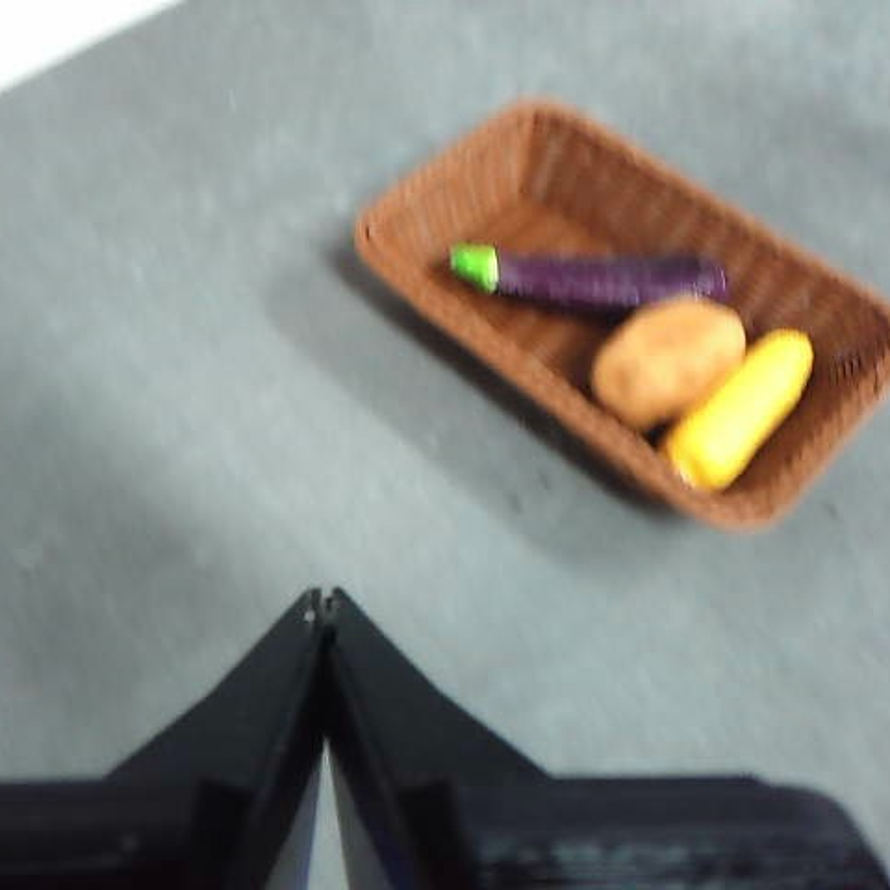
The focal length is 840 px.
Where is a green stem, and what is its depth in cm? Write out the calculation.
Pixel: (475, 266)
Endpoints: (451, 267), (497, 267)
Size in the image = 497 - 451 = 46 px
True size ~ 3.1 cm
Depth = focal length * true size / size in the image = 840 * 3.1 / 46 = 56.6 cm
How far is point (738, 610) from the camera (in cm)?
46.7
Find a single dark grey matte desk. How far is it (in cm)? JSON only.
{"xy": [89, 427], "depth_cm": 52.8}
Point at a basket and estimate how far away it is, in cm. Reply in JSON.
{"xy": [755, 486], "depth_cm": 45.6}
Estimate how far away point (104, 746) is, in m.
0.432
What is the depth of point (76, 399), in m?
0.538
